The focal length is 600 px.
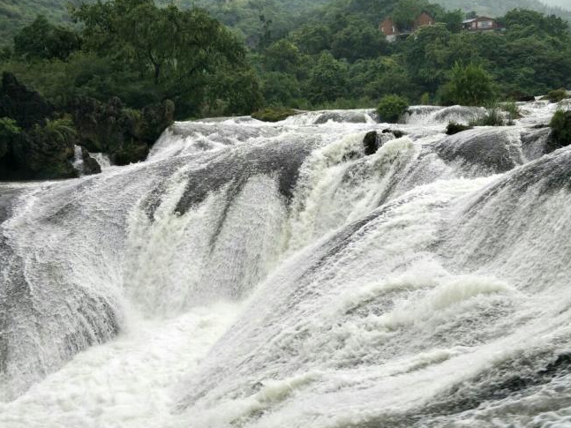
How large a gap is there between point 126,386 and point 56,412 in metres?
0.87

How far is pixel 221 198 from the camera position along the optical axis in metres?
11.4

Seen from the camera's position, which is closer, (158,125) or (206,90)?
(158,125)

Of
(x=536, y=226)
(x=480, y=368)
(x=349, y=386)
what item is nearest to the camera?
(x=480, y=368)

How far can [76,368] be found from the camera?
28.0ft

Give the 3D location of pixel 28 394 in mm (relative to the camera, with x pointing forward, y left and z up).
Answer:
(7997, 3366, -2372)

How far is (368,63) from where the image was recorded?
53.2 metres

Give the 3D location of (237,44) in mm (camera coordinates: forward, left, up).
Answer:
(27882, 2196, 7821)

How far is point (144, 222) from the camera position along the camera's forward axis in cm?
1137

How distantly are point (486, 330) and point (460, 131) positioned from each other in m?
7.49

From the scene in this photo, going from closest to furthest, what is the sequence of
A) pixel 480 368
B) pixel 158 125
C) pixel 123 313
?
pixel 480 368 → pixel 123 313 → pixel 158 125

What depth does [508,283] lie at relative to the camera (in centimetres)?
552

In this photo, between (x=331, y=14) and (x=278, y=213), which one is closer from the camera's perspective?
(x=278, y=213)

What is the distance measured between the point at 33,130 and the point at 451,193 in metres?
11.6

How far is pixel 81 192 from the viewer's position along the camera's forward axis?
39.0 ft

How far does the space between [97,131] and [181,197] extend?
8.82m

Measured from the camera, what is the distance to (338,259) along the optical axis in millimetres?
7594

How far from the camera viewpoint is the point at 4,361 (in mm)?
8650

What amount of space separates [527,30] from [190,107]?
38343mm

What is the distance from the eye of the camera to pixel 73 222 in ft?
36.5

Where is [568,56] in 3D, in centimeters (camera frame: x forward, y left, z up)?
(4339, -2065, 1145)

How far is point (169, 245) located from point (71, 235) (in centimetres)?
172
